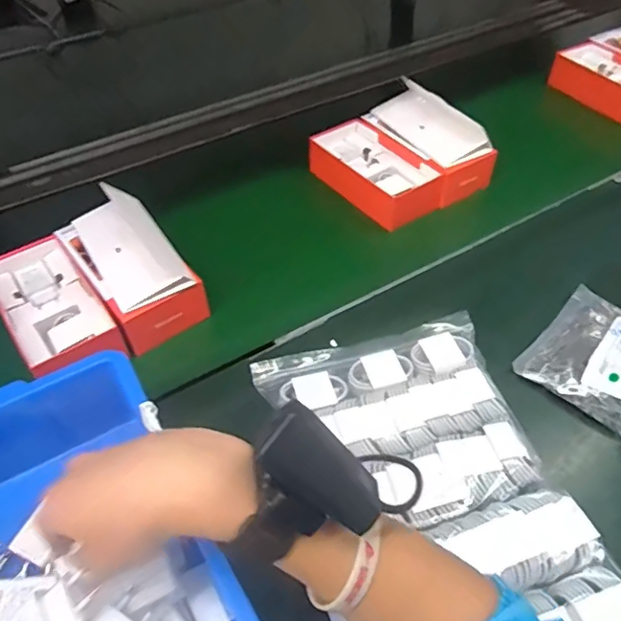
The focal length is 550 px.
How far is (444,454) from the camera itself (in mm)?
472

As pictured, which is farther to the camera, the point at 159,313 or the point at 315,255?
the point at 315,255

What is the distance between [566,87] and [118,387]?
87.5 centimetres

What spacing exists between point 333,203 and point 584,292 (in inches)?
13.35

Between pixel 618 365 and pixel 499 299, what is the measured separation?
0.455 ft

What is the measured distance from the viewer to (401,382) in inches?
20.77

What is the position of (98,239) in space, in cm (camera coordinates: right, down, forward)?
(-23.5, -7.7, 61.8)

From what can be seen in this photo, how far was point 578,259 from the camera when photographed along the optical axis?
0.65 meters

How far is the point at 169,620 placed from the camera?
370 mm

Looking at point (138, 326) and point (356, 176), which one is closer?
point (138, 326)

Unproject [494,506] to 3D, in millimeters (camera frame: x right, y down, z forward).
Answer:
(151, 162, 445)

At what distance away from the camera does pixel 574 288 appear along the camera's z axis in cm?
62.6

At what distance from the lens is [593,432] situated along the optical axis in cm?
52.3

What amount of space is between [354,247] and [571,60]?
0.55 metres

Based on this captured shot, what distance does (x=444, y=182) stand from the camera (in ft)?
2.33

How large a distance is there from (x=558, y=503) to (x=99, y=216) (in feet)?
1.82

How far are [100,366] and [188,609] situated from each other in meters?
0.20

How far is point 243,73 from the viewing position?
140.2 cm

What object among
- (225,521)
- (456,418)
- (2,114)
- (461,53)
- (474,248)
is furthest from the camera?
(2,114)

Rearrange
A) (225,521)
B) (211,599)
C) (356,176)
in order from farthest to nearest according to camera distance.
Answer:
1. (356,176)
2. (211,599)
3. (225,521)

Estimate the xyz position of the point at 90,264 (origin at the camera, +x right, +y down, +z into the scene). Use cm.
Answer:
(-23.8, -4.9, 60.6)

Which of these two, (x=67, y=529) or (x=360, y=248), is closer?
(x=67, y=529)

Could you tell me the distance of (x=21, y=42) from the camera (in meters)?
1.13
